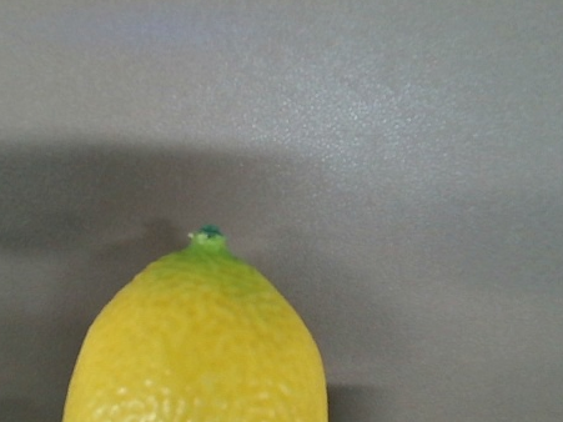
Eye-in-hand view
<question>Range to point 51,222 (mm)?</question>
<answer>About 140 millimetres.</answer>
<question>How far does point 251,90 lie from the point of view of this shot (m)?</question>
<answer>About 0.143 metres.</answer>
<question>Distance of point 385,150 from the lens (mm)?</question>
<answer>About 149 millimetres.</answer>
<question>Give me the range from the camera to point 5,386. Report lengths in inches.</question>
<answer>About 5.6 inches.</answer>
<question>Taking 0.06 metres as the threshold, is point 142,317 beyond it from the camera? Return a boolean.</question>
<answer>True</answer>
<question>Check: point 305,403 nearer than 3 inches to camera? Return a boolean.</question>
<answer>False</answer>
